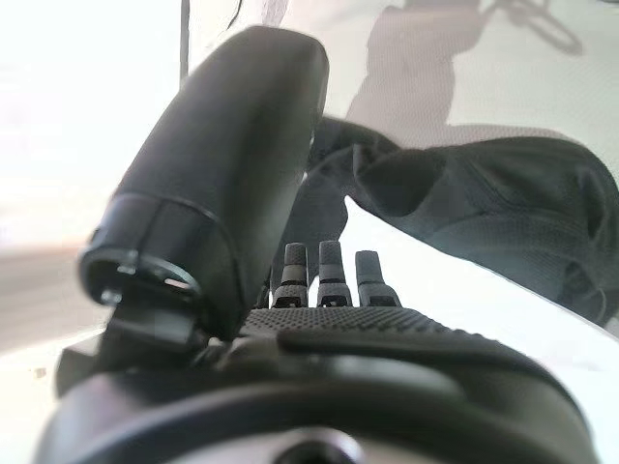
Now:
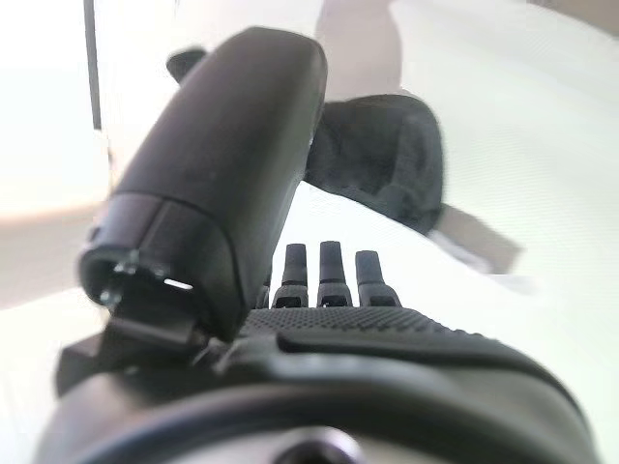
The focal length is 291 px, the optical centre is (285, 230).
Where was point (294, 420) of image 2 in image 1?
on the gripper
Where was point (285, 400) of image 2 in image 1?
on the gripper
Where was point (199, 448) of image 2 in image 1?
on the gripper
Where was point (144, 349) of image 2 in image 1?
on the gripper
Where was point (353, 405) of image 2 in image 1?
on the gripper
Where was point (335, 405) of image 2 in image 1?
on the gripper
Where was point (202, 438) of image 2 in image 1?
on the gripper
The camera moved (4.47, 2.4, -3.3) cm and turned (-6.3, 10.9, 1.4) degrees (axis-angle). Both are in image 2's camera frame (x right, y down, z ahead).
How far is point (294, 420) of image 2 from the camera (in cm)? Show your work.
In image 1: it moves with the camera, so can't triangulate
Depth by eye ≈ 4.3 cm
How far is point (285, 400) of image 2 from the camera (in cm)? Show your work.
In image 1: it moves with the camera, so can't triangulate
Depth by eye ≈ 4.5 cm
